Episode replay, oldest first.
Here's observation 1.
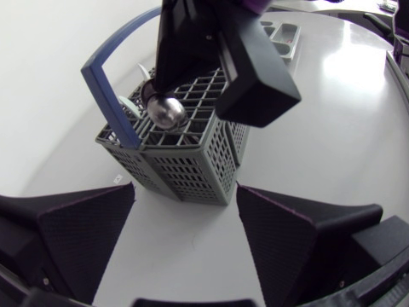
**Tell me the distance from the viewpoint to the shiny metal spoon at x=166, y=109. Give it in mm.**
156 millimeters

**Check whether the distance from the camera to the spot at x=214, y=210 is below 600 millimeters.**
Yes

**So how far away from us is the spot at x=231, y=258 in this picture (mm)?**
196 millimeters

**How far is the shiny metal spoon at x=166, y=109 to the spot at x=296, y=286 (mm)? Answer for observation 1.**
149 millimeters

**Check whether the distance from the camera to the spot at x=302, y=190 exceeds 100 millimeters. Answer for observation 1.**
Yes

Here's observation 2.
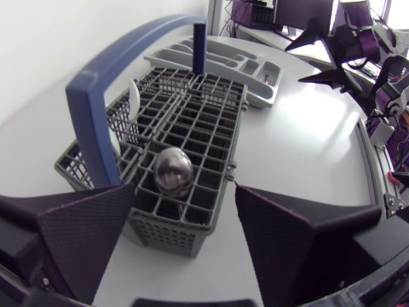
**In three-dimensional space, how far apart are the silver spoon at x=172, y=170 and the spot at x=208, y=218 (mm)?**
42 millimeters

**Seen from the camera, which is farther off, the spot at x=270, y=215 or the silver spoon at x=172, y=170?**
The silver spoon at x=172, y=170

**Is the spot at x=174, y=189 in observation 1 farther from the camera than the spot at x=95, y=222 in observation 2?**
Yes

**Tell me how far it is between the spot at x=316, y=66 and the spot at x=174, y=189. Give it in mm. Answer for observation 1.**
415 millimeters

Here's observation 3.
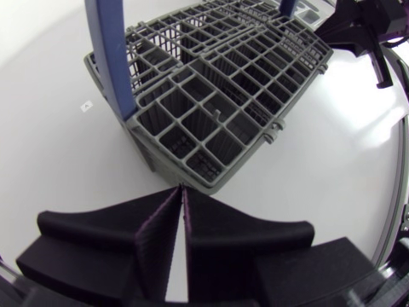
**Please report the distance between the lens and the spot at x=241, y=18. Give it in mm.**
160 millimeters

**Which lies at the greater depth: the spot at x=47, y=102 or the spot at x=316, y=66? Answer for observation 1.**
The spot at x=47, y=102

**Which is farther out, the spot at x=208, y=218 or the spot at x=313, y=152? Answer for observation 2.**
The spot at x=313, y=152

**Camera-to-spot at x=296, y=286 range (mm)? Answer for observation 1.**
45 millimeters

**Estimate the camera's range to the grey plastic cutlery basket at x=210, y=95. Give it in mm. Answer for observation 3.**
116 millimeters

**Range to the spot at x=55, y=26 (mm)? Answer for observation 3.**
324 millimeters

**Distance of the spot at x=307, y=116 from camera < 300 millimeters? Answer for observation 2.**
No

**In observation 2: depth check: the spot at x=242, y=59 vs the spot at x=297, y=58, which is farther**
The spot at x=297, y=58

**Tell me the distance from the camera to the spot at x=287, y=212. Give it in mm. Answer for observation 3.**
214 millimeters

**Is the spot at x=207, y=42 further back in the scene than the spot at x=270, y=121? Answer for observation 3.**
Yes

